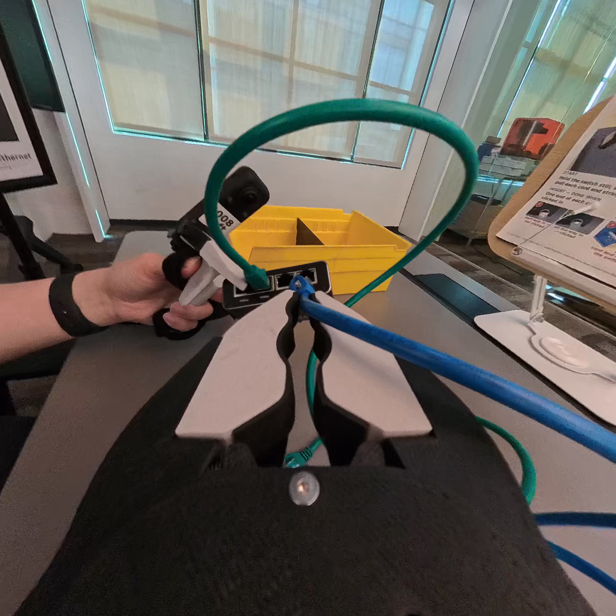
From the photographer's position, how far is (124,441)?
6.2cm

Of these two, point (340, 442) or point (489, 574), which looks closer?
point (489, 574)

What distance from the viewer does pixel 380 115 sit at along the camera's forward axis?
0.080 meters

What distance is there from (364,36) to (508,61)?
4.815 ft

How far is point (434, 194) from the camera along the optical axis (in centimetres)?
305.5

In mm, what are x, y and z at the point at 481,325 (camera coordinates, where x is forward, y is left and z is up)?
(456, -307, -31)

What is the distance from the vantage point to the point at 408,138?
3.059 metres

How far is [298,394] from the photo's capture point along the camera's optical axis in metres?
0.290

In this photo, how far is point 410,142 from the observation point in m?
3.017

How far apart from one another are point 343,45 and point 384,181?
1.316 meters

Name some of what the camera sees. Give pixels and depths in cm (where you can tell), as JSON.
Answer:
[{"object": "yellow divided bin", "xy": [333, 246], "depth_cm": 40.0}, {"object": "green plug", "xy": [256, 276], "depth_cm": 17.5}, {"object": "instruction board", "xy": [566, 213], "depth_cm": 35.1}, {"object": "blue cord", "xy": [416, 353]}]

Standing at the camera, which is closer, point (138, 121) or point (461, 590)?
point (461, 590)

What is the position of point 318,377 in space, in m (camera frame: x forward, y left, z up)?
(0.077, -0.003, -0.021)

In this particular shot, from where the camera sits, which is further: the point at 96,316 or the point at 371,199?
the point at 371,199

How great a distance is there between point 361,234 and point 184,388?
562 millimetres

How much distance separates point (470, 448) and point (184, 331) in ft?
0.897

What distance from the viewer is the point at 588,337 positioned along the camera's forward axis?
75.21 inches

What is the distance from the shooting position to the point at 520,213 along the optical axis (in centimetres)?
39.3
